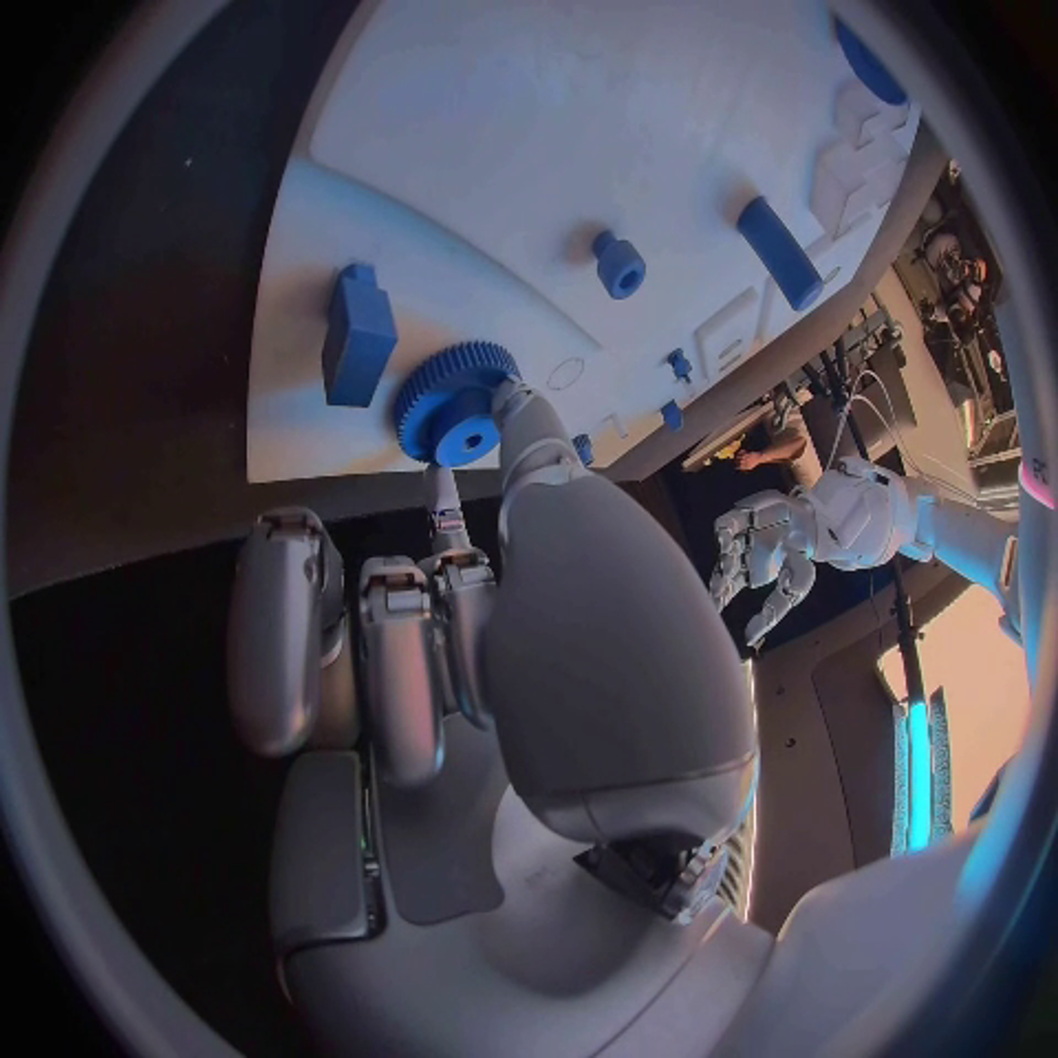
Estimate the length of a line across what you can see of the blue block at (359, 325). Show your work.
Physical size ≈ 3.3 cm
Edge pixels: (359, 263), (359, 406)
Apparent size = 406 − 263 = 143 px
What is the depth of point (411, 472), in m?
0.18
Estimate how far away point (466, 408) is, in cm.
12.0
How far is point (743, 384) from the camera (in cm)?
36.2
